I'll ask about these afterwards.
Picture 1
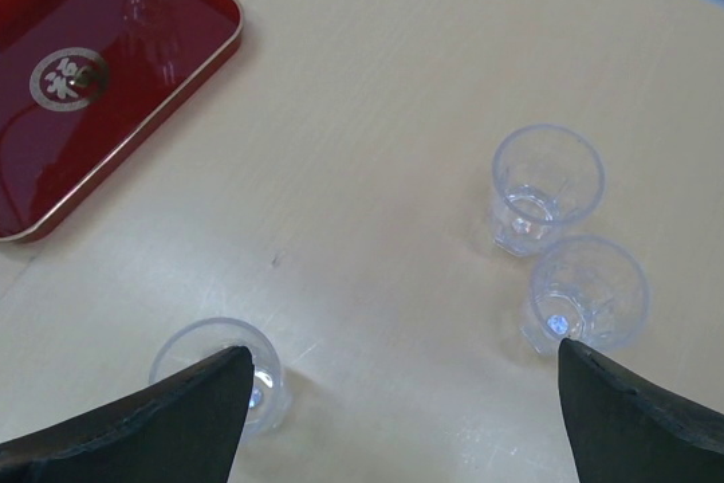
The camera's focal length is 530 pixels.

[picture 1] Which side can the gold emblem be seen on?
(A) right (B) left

B

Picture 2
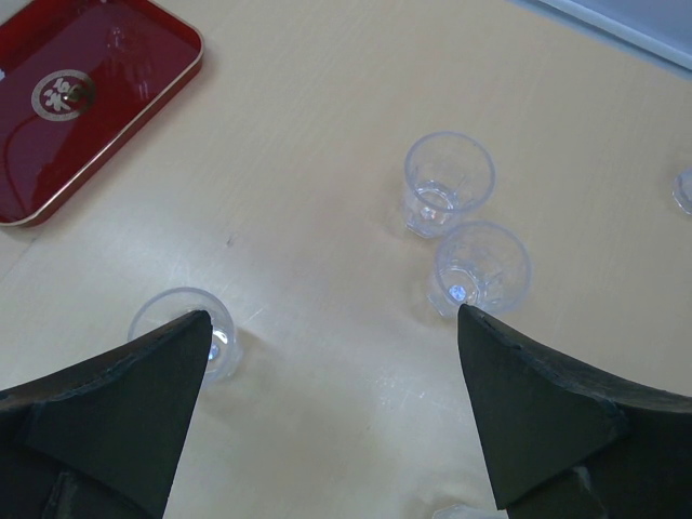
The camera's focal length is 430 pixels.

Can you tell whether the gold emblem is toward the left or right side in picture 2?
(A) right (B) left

B

